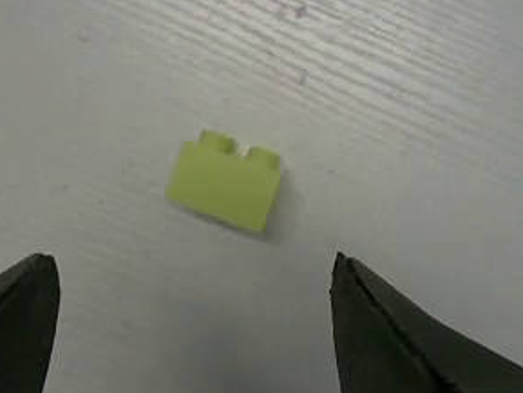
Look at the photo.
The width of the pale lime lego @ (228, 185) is 20mm.
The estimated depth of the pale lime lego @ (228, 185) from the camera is 216mm.
